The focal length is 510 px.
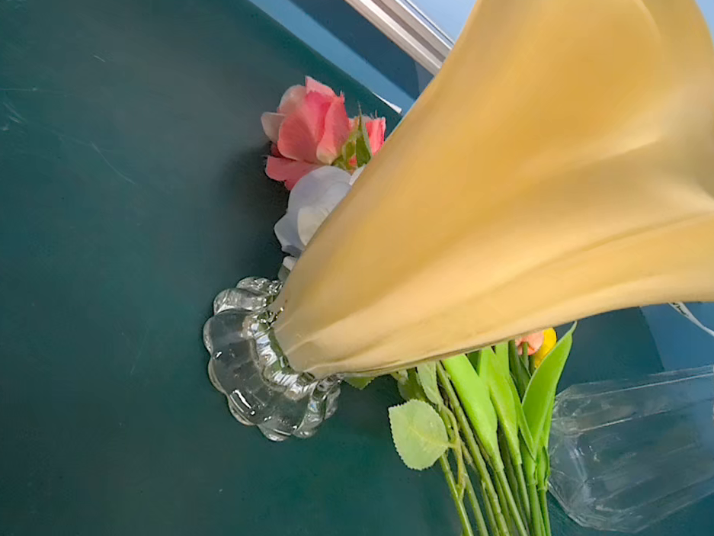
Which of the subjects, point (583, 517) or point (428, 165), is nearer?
point (428, 165)

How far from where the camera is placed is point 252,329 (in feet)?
0.840

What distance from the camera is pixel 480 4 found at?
0.143m

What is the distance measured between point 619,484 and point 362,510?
0.223 metres

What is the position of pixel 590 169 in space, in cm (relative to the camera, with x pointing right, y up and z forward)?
(5.7, 2.3, 13.3)

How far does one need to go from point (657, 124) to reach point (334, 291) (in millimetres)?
122

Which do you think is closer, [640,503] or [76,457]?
[76,457]

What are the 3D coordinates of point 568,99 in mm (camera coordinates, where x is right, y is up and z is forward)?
(52, 40, 134)

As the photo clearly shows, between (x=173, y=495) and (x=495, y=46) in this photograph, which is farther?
(x=173, y=495)

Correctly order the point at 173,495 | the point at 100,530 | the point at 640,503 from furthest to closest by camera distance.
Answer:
the point at 640,503 → the point at 173,495 → the point at 100,530

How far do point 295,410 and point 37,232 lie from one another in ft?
0.480

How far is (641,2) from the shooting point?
11.9 centimetres

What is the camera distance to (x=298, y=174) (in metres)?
0.339

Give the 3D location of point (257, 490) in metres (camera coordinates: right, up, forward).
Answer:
(-0.048, -0.099, 0.244)

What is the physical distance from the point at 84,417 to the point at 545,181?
0.191 metres

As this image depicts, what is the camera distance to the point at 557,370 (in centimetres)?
39.9

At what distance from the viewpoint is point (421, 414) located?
0.271 metres

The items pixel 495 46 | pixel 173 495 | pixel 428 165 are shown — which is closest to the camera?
pixel 495 46

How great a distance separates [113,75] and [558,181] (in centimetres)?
26.1

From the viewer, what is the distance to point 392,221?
0.180 metres

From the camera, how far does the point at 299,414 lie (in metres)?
0.265

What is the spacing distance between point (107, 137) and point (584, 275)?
24.1 centimetres

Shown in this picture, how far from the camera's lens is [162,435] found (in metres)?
0.223
